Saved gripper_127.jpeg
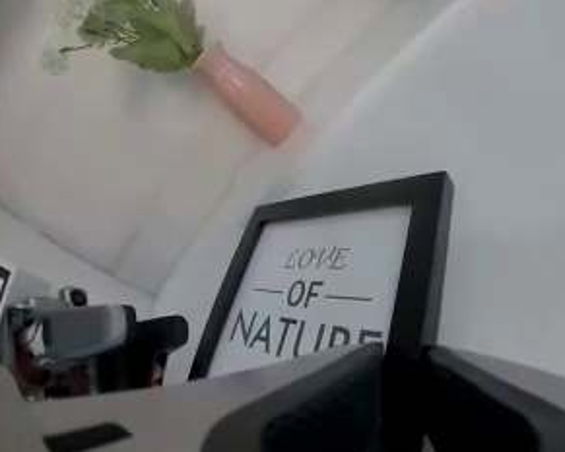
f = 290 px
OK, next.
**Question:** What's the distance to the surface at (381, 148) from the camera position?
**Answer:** Approx. 7.8 inches.

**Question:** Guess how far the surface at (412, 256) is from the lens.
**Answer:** Approx. 4.5 inches.

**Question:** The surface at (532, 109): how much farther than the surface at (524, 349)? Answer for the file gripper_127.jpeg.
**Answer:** Approx. 1.4 inches.

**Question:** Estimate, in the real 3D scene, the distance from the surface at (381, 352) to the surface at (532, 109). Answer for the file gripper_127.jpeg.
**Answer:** Approx. 5.6 inches.

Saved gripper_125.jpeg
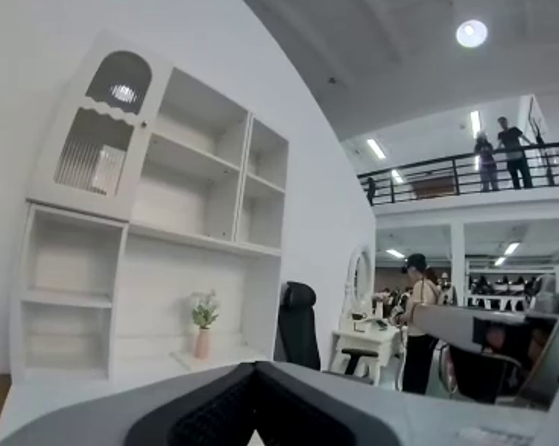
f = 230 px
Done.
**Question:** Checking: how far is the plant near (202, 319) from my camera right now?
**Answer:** Approx. 33.9 inches.

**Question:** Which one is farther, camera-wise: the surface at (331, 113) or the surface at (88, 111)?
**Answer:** The surface at (331, 113).

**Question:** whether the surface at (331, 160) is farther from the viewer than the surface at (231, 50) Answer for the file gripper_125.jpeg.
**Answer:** Yes.

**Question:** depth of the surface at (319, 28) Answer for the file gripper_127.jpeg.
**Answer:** Approx. 15.6 inches.

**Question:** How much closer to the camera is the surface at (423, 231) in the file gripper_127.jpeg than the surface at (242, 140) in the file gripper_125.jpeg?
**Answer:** 35.3 inches.

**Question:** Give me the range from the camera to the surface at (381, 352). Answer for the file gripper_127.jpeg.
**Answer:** Approx. 4.0 inches.

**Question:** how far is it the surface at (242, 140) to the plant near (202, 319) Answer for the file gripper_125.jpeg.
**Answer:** Approx. 31.7 inches.

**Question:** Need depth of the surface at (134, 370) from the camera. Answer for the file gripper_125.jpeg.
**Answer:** Approx. 25.3 inches.

